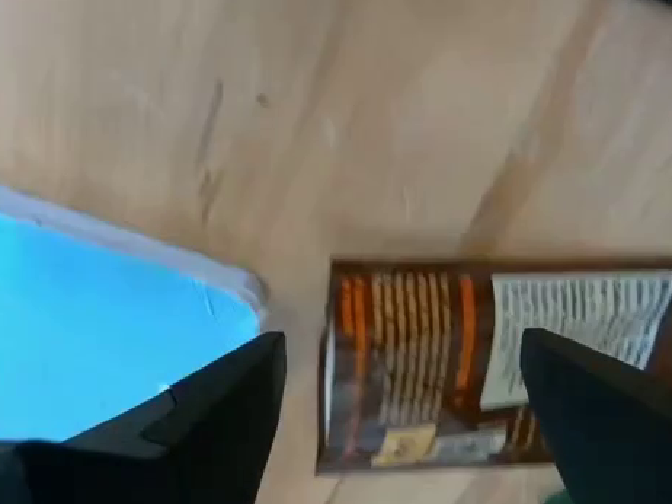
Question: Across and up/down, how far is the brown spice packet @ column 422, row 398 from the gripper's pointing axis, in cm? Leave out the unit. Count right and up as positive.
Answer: [0.9, -2.8]

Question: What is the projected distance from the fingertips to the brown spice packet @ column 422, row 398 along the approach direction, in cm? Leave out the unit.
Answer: 2.0

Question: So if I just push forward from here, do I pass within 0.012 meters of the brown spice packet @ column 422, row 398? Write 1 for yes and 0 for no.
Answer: 0

